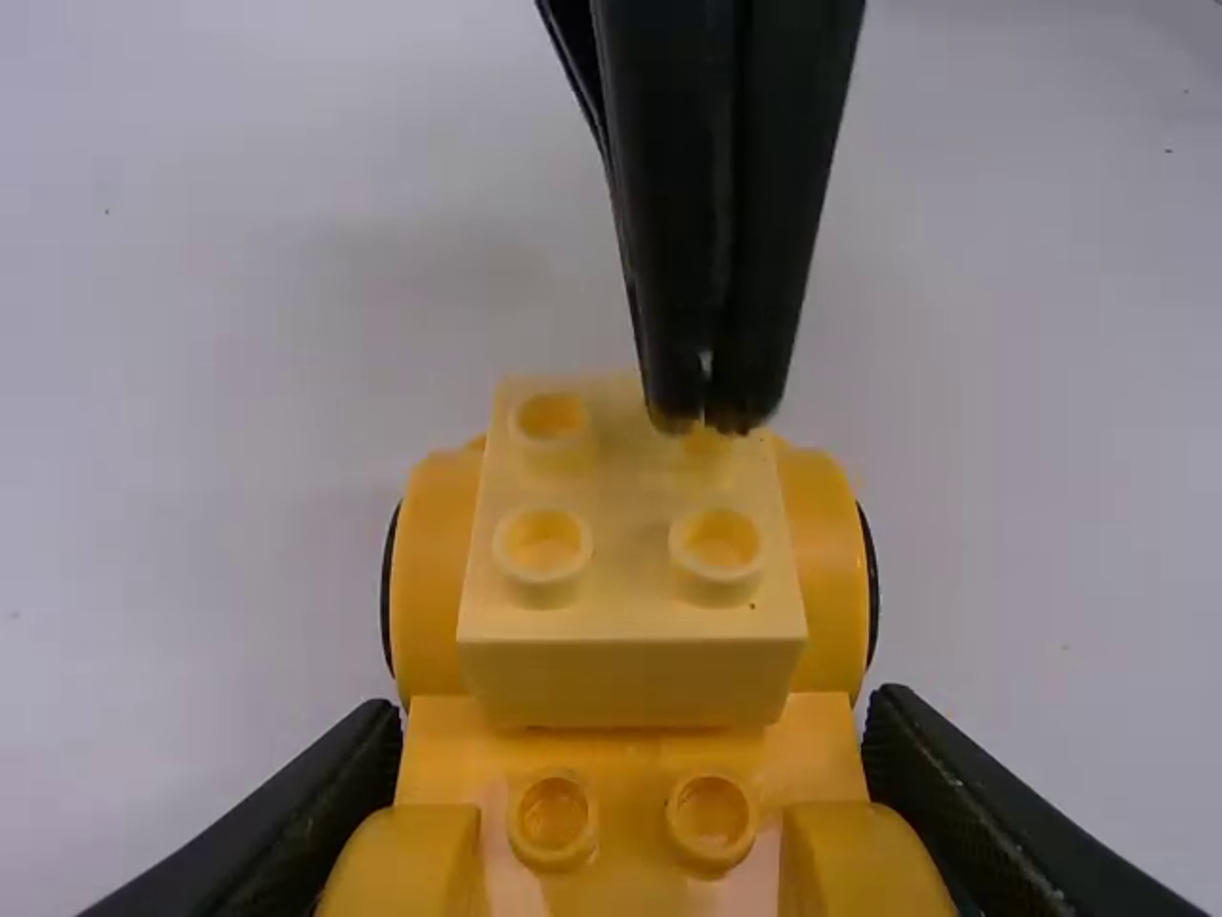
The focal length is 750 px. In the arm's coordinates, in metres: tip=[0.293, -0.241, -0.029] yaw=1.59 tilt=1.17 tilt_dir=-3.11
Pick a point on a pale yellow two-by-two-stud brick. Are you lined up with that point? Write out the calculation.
Pale yellow two-by-two-stud brick: at (631, 619)
Going straight down, the gripper lands at: (631, 736)
Error right in the picture ≈ 0.002 m
Error up in the picture ≈ 0.000 m
Picture right, in the arm's axes = (cos(yaw), sin(yaw)) = (cos(1.59), sin(1.59)) = (-0.019, 1.000)
Picture up, in the arm's axes = (-sin(yaw), cos(yaw)) = (-1.000, -0.019)
Move = error right * picture right + error up * picture up = 0.002 * (-0.019, 1.000) + 0.000 * (-1.000, -0.019) = (0.000, 0.002) m
Goal = tip + move = (0.293, -0.241) + (0.000, 0.002) = (0.293, -0.239) m
Distance to move = sqrt(0.000^2 + 0.002^2) = 0.002 m
Lined up (within 0.02 m)? 0.002 < 0.02, so yes
